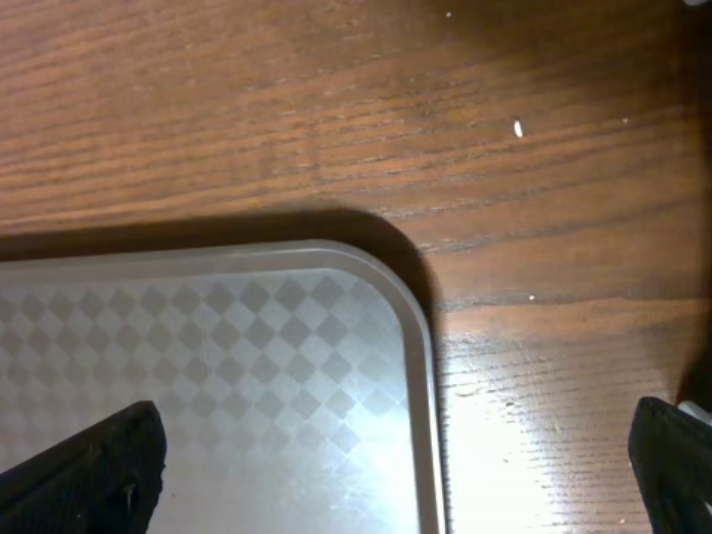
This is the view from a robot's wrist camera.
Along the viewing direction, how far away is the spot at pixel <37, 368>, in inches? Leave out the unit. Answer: 10.3
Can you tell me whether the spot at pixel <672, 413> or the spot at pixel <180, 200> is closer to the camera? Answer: spot at pixel <672, 413>
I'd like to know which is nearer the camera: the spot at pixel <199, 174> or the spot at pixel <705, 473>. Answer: spot at pixel <705, 473>
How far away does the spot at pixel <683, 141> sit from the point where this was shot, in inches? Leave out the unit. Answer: 6.9
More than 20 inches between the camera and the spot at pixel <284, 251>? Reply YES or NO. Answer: NO.
